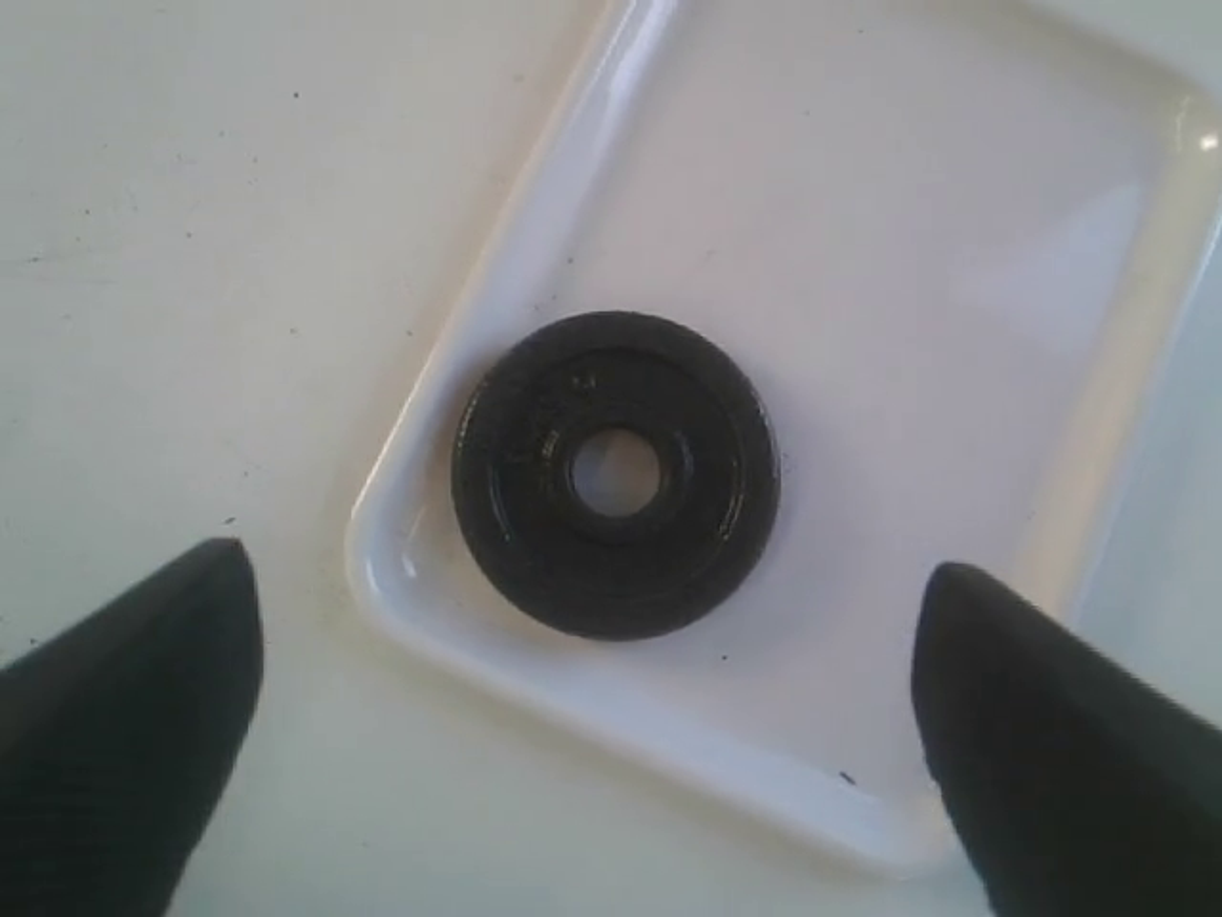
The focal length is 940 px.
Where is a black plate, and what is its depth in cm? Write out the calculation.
Pixel: (615, 476)
Endpoints: (615, 312), (615, 639)
Size in the image = 639 − 312 = 327 px
Real size ≈ 9.1 cm
Distance from the camera = focal length × real size ÷ size in the image = 940 × 9.1 ÷ 327 = 26.2 cm
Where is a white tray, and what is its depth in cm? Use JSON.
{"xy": [917, 325], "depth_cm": 28.5}
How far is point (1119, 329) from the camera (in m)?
0.287
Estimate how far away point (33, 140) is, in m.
0.287
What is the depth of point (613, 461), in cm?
27.0
